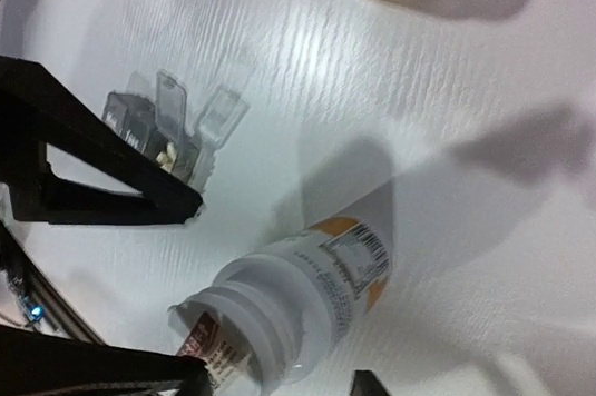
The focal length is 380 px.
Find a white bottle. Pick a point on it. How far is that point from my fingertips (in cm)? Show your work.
Where the fingertips would meet: pixel (283, 387), depth ~ 9.4 cm
White bottle: pixel (283, 304), depth ~ 11.5 cm
Ahead = object depth - fingertip depth = 11.5 - 9.4 = 2.1 cm
Right of the fingertips ~ 0.0 cm
Down from the fingertips ~ -1.8 cm
Total distance = sqrt(ahead**2 + right**2 + down**2) = sqrt(2.1**2 + 0.0**2 + (-1.8)**2) = 2.8 cm
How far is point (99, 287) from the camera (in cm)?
33.2
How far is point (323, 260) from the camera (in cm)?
13.6
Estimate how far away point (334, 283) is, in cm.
13.1
